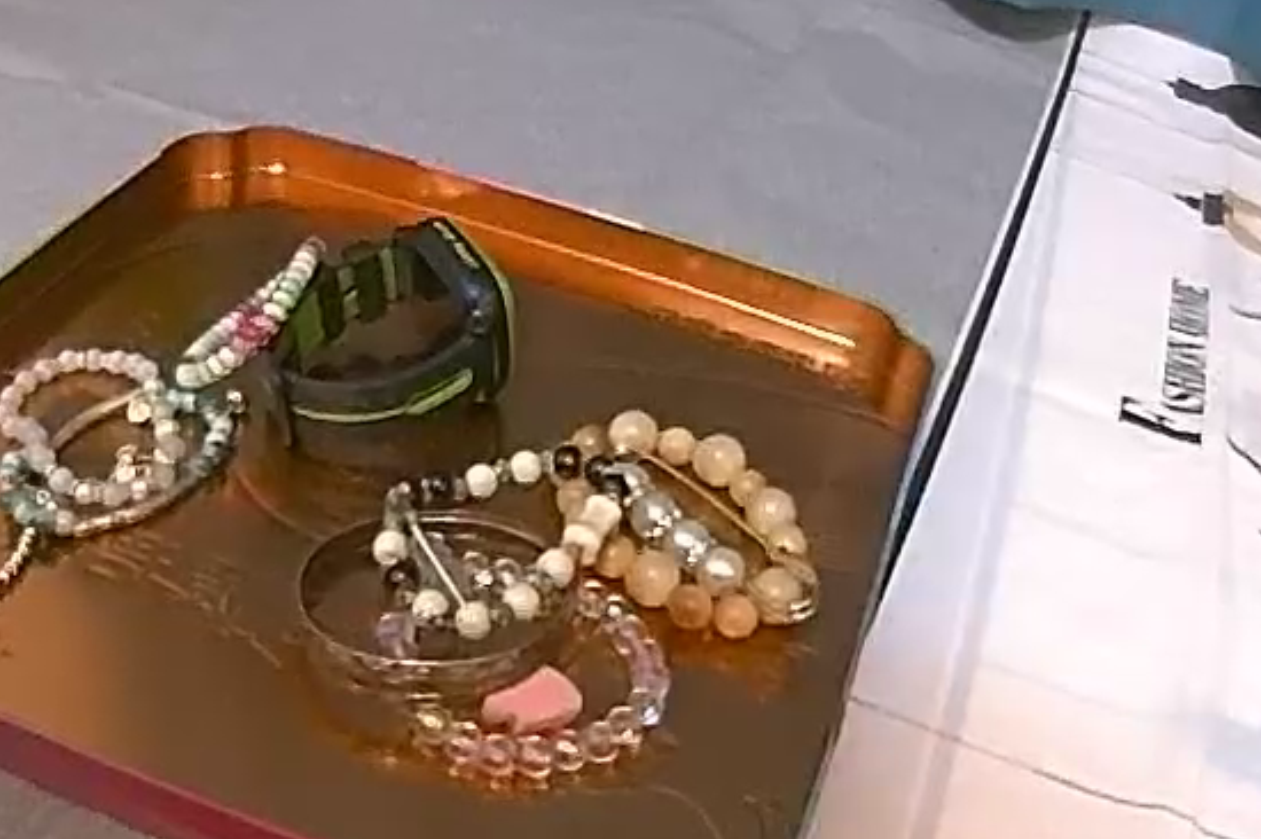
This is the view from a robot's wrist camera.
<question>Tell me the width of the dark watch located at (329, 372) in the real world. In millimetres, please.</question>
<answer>63</answer>
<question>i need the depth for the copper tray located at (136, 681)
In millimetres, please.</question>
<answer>292</answer>
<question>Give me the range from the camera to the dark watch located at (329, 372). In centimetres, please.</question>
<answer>35.4</answer>
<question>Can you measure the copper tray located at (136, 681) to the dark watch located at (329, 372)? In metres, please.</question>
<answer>0.103</answer>
